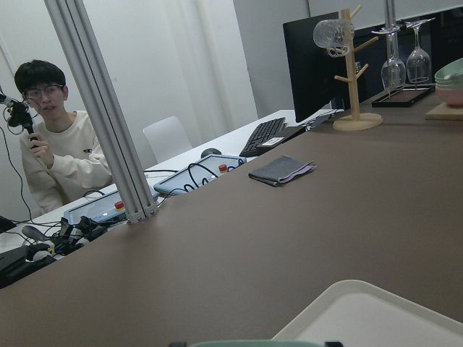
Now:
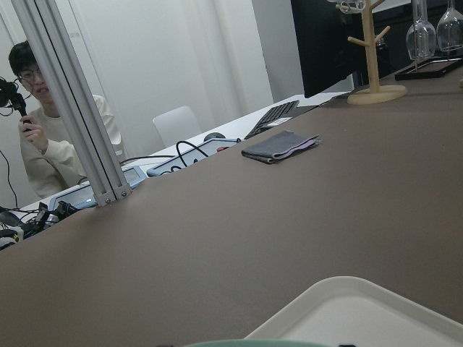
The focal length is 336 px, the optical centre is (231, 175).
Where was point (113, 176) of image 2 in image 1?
[143, 197]
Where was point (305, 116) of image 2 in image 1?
[298, 140]
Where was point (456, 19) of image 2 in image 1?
[422, 56]
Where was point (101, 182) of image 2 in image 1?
[134, 202]
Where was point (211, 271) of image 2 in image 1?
[249, 278]
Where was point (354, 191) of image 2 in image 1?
[348, 213]
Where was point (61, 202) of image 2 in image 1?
[82, 217]
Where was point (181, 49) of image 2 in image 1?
[168, 61]
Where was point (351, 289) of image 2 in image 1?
[355, 288]
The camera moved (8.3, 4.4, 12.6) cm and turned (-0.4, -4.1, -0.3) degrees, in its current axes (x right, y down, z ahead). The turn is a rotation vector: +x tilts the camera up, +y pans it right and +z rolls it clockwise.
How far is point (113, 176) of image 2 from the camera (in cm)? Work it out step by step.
Same point in image 1: (143, 197)
Lens distortion: small
With the camera's turn undone = (143, 197) rotated by (0.4, 4.1, 0.3) degrees = (168, 194)
Disparity in x = 168 - 113 = 55 px
Pixels from centre = 168 - 231 = -63 px
Depth = (focal length * move right - pixels from centre * move ahead) / disparity = (336 * 8.3 - (-63) * 12.6) / 55 = (2788.8 - (-793.8)) / 55 = 3582.6 / 55 = 65.1 cm
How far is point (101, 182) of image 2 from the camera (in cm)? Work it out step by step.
Same point in image 1: (134, 202)
Lens distortion: small
With the camera's turn undone = (134, 202) rotated by (0.4, 4.1, 0.3) degrees = (159, 199)
Disparity in x = 159 - 101 = 58 px
Pixels from centre = 159 - 231 = -72 px
Depth = (focal length * move right - pixels from centre * move ahead) / disparity = (336 * 8.3 - (-72) * 12.6) / 58 = (2788.8 - (-907.2)) / 58 = 3696 / 58 = 63.7 cm
